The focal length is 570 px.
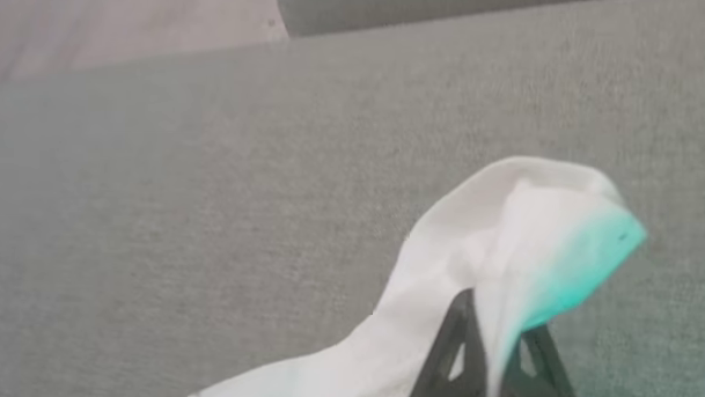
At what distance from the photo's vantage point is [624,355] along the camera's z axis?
129 millimetres

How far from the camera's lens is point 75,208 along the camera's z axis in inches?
11.24

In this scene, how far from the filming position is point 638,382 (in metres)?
0.124

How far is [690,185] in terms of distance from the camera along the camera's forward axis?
13.8 cm

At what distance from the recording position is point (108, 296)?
0.780 ft

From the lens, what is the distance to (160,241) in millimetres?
237

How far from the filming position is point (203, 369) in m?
0.194

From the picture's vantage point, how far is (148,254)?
0.238m

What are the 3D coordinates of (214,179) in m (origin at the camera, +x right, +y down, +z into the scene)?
(-0.051, -0.006, 0.237)

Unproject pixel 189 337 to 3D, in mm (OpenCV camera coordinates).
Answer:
(-54, 47, 205)

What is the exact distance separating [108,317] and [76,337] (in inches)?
0.60

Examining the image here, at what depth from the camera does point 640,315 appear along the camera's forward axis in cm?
13.2

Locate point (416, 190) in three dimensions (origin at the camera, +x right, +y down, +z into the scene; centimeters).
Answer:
(2.0, -0.3, 18.2)
